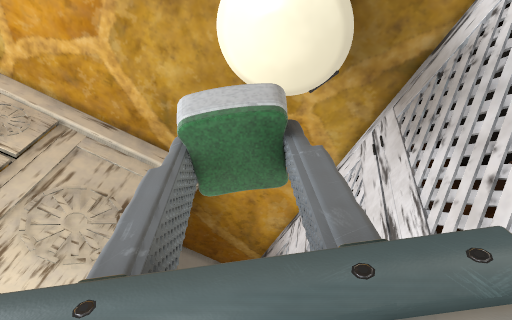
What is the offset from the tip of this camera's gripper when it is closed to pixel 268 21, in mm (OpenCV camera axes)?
(32, -228, 378)

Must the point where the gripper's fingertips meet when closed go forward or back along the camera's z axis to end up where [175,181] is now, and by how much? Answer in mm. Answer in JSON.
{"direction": "back", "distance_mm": 60}

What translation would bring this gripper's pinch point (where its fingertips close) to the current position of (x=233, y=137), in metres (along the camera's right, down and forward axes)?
(-0.001, -0.003, -0.032)

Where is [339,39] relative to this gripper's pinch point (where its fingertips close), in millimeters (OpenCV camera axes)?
(156, -201, 388)

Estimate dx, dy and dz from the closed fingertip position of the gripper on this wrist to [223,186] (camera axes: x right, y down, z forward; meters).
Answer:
(-0.009, 0.024, -0.008)

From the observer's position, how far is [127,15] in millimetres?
1025

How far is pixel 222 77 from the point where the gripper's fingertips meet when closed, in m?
0.924

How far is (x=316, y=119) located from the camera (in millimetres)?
1120

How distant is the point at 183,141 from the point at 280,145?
0.050 metres

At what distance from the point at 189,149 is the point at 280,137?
47 mm

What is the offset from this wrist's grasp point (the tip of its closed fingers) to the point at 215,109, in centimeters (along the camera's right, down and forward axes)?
(-1.0, -1.7, -3.4)

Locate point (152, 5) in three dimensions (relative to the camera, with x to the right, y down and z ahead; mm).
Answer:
(-301, -449, 994)

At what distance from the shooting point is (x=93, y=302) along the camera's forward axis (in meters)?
0.073

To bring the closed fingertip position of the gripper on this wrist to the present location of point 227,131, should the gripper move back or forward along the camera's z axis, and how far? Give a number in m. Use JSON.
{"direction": "back", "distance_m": 0.035}

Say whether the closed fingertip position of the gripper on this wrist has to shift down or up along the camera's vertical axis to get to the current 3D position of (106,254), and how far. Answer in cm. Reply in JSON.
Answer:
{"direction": "down", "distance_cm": 3.8}

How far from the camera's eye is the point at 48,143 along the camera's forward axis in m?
1.137

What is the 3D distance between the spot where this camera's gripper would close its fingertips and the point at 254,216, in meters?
1.266

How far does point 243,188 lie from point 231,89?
5.8 cm

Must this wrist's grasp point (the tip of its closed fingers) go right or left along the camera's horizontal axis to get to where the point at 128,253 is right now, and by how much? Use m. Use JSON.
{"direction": "left", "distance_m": 0.028}

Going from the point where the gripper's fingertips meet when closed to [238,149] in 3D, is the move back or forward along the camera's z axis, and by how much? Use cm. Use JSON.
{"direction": "back", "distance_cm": 2.6}
